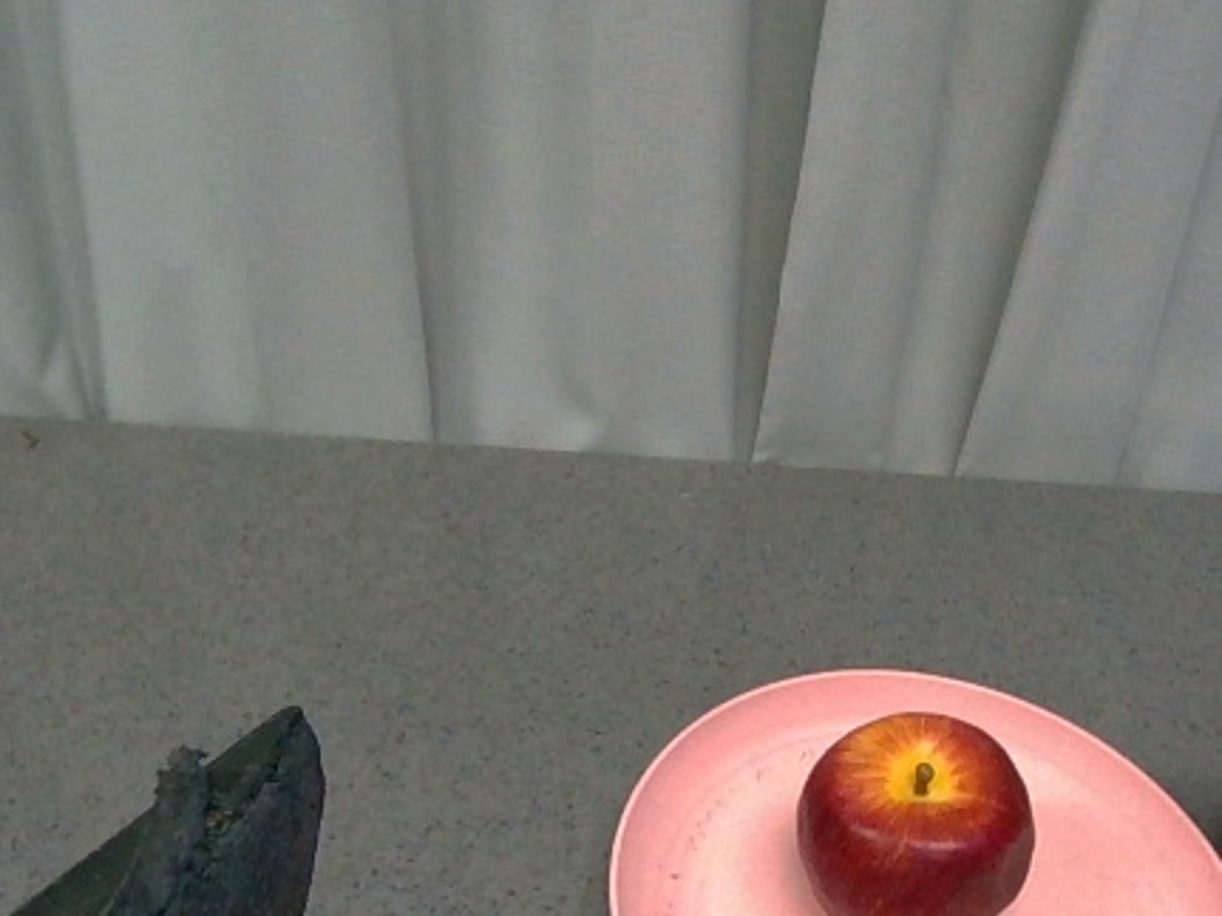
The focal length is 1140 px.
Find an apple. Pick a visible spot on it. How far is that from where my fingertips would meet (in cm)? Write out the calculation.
Where the fingertips would meet: pixel (790, 744), depth ≈ 10.2 cm
Apple: pixel (914, 806), depth ≈ 37.4 cm
Ahead = object depth − fingertip depth = 37.4 − 10.2 = 27.2 cm
Right of the fingertips ≈ 6.9 cm
Down from the fingertips ≈ 7.0 cm
Total distance = √(ahead² + right² + down²) = √(27.2² + 6.9² + 7.0²) = 28.9 cm
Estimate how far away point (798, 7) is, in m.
0.57
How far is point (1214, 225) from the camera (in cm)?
62.0
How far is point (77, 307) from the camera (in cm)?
68.8
